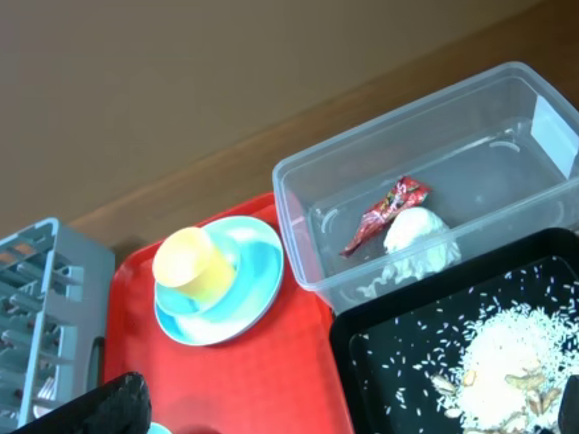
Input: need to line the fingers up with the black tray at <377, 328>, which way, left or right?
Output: The answer is right.
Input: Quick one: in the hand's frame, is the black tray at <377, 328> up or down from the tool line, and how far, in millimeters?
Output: The up/down move of the end effector in its own frame that lines it up with the black tray at <377, 328> is 213 mm down.
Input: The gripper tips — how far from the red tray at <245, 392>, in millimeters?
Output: 418 mm in a straight line.
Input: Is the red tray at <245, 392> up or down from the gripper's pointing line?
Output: In the end effector's frame, the vertical direction toward the red tray at <245, 392> is down.
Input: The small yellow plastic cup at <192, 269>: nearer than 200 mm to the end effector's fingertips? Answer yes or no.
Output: no
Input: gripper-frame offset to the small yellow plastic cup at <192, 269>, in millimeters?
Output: The gripper should go 179 mm to the left, 155 mm down and 338 mm forward.
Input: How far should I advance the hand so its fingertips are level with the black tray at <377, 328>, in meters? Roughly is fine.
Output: 0.31 m more.
